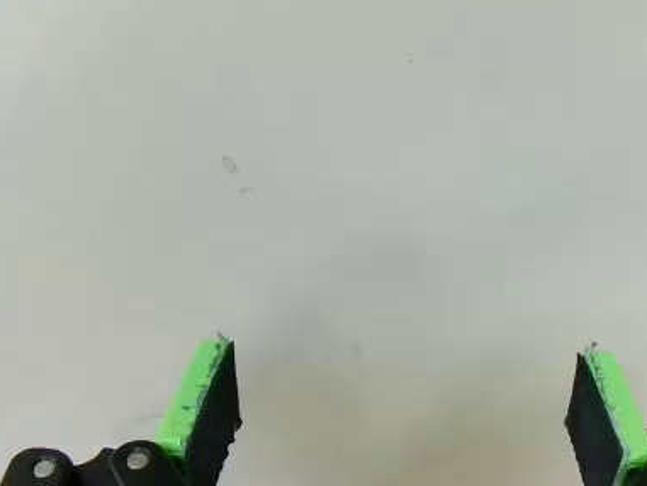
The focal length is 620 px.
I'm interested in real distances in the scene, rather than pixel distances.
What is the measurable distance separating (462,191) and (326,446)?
118mm

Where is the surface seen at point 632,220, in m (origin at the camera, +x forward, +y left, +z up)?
(0.232, -0.127, 0.009)

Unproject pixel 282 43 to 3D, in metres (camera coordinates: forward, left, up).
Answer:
(0.250, 0.018, 0.084)

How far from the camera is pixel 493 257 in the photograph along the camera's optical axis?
0.783 feet

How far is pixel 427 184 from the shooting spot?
24.2 centimetres

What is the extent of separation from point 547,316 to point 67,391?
0.695ft

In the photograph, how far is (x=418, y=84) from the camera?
0.799 feet

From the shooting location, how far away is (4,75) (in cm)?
26.7

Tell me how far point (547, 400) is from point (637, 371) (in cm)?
4.1

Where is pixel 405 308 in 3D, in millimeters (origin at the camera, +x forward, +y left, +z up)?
(243, -32, -26)

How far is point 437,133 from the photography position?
242 millimetres

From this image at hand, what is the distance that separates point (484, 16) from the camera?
241 millimetres

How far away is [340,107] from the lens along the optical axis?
0.247m

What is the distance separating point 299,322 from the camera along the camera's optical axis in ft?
0.812

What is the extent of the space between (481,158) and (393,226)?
0.045 m

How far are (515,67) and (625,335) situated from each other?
0.396 ft

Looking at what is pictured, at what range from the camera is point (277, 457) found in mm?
248

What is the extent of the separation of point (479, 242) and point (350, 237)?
2.03 inches
